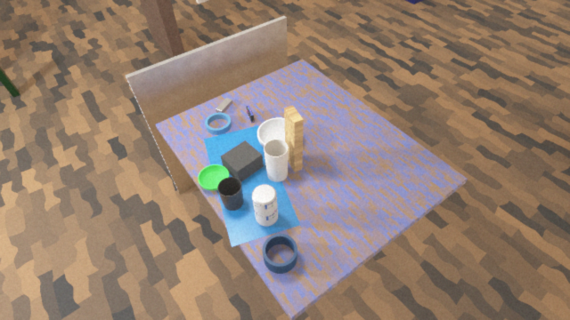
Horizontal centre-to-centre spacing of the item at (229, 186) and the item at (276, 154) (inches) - 6.7 inches
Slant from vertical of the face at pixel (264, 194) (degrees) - 90 deg
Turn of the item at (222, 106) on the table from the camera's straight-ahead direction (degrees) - 29 deg
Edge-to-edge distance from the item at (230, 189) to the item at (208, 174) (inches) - 0.9 inches
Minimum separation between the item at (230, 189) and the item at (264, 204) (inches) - 1.9 inches
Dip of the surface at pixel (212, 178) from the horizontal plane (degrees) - 0 deg
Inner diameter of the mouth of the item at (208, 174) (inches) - 3.6 inches
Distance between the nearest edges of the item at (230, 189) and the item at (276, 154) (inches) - 4.0 inches
